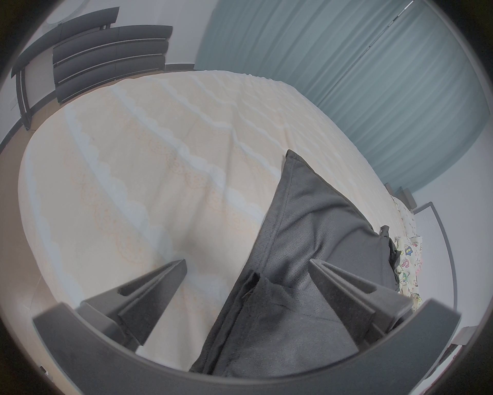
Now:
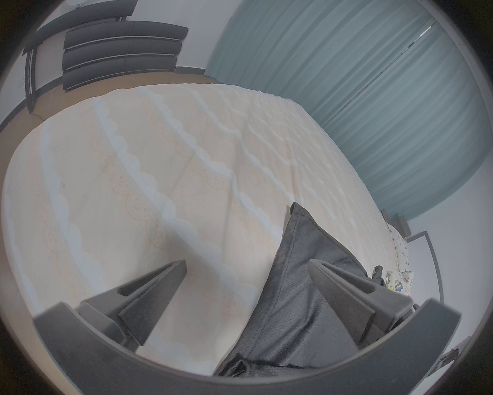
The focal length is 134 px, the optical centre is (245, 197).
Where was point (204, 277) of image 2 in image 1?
[215, 193]
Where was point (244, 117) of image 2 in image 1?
[237, 94]
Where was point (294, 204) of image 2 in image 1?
[289, 150]
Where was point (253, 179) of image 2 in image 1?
[250, 134]
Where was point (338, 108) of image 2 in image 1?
[330, 86]
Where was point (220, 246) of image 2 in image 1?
[228, 173]
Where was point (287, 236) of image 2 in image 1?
[285, 173]
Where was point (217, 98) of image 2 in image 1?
[212, 80]
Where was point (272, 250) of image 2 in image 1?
[273, 182]
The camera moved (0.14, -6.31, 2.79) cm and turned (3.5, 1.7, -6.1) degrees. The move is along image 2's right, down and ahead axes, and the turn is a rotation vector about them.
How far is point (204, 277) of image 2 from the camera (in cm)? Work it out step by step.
In image 1: (215, 193)
Lens distortion: too large to triangulate
Estimated depth ≈ 9.4 cm
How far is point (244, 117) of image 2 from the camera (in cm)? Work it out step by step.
In image 1: (237, 94)
Lens distortion: too large to triangulate
Estimated depth ≈ 25.6 cm
